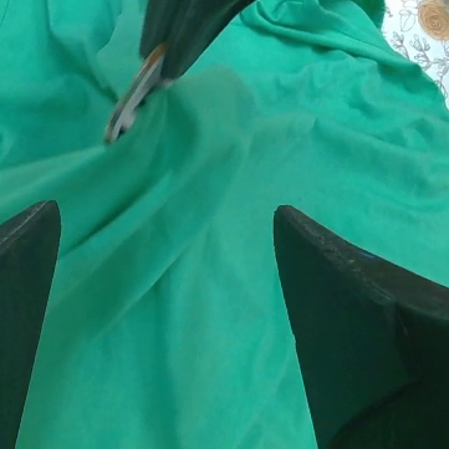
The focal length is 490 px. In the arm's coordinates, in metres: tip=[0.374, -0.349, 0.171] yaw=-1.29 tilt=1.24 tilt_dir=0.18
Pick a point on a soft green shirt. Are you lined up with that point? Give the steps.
Soft green shirt: at (167, 350)
Where the gripper would land if it went straight down: (98, 264)
Offset right in the picture: about 0.044 m
Offset up in the picture: about -0.044 m
Picture right, in the arm's axes = (cos(yaw), sin(yaw)) = (cos(-1.29), sin(-1.29)) = (0.277, -0.961)
Picture up, in the arm's axes = (-sin(yaw), cos(yaw)) = (0.961, 0.277)
Move = offset right * picture right + offset up * picture up = 0.044 * (0.277, -0.961) + (-0.044) * (0.961, 0.277) = (-0.030, -0.054) m
Goal = tip + move = (0.374, -0.349) + (-0.030, -0.054) = (0.344, -0.403) m
Distance to move = sqrt((-0.030)^2 + (-0.054)^2) = 0.062 m
Lined up (within 0.02 m)? 0.062 >= 0.02, so no
